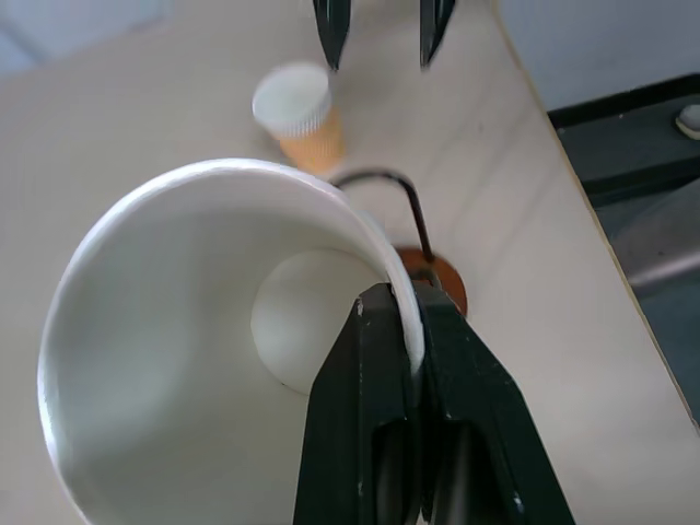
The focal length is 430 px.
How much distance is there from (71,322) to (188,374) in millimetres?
41

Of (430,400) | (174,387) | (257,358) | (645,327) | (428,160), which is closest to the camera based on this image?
(430,400)

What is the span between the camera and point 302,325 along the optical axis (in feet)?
0.463

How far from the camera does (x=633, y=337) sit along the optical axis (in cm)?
29.3

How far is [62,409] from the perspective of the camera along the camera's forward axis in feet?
0.259

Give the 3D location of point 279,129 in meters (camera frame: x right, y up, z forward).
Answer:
(-0.060, 0.115, 0.368)

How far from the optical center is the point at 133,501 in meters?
0.079

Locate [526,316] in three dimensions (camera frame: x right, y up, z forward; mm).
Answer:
(130, -39, 318)

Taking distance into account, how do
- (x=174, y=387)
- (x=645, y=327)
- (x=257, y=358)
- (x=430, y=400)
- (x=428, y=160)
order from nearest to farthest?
(x=430, y=400), (x=174, y=387), (x=257, y=358), (x=645, y=327), (x=428, y=160)

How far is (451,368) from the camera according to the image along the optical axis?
6.3 centimetres

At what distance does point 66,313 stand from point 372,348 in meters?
0.057

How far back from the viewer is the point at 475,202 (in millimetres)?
365

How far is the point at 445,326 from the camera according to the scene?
6.9 centimetres

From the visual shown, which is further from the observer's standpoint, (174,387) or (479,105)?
(479,105)

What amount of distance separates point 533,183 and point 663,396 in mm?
181

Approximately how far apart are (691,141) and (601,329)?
3.301 ft

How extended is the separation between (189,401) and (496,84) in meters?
0.406

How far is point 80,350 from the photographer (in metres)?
0.083

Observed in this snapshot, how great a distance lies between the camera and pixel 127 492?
0.080 meters

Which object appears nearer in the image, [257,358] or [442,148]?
[257,358]

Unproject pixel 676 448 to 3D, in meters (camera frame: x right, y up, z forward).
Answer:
(0.200, -0.114, 0.262)

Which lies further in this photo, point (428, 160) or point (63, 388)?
point (428, 160)

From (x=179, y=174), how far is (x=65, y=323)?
0.037 m
